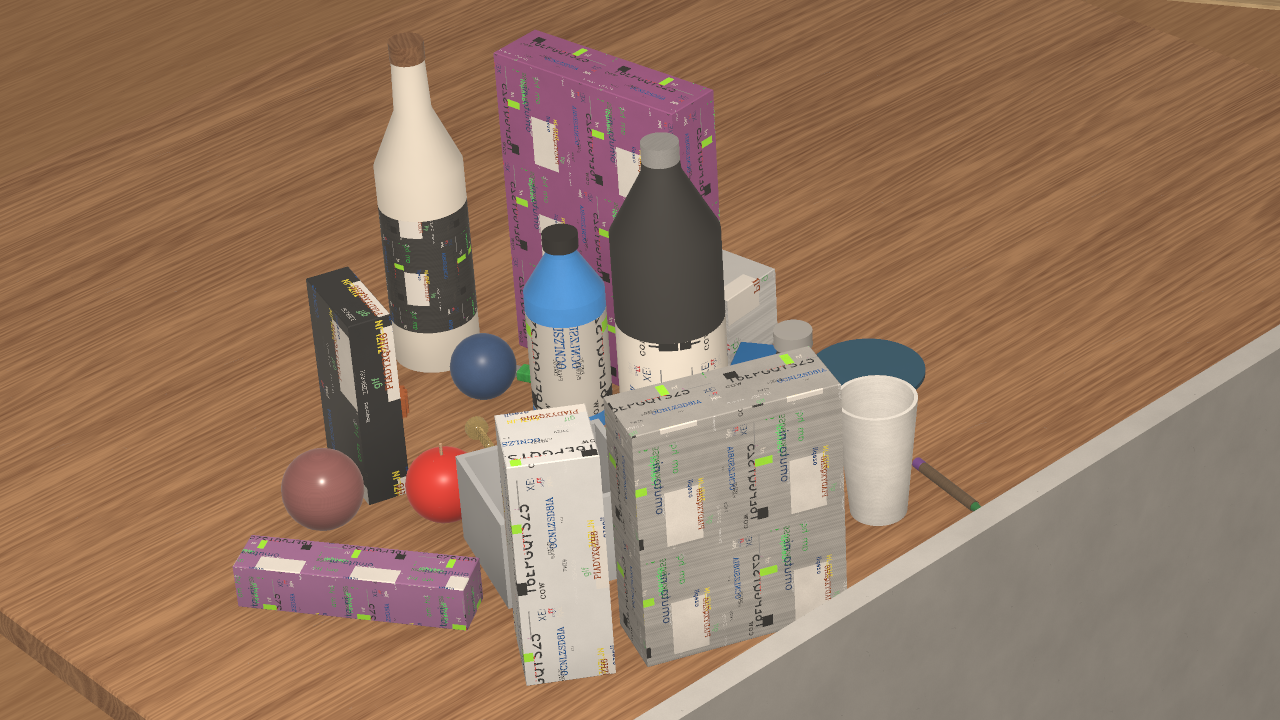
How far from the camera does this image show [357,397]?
104.70 inches

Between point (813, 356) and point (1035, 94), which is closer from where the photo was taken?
point (813, 356)

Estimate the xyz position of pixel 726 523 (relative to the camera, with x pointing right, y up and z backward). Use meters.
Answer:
(0.064, -0.121, -2.469)

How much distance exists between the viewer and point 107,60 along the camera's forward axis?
495.4 centimetres

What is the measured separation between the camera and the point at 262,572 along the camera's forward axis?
8.467 feet

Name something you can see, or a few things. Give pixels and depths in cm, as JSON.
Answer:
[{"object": "cup", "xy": [878, 446], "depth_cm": 260.1}, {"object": "box", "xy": [359, 380], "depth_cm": 265.3}]

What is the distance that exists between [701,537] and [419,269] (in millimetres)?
477

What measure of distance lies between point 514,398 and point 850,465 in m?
0.350

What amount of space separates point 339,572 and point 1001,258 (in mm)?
744

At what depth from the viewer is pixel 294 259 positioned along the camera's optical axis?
306.3 centimetres

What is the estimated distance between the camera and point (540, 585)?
8.046 ft

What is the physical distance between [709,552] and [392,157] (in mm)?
511

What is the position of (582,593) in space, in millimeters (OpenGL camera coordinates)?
(-42, -172, -2462)

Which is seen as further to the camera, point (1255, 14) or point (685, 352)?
point (1255, 14)

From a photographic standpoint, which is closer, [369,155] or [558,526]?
[558,526]

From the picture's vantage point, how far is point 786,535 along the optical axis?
249.5 cm

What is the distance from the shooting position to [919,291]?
9.684 ft

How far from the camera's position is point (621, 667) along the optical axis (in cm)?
251.2
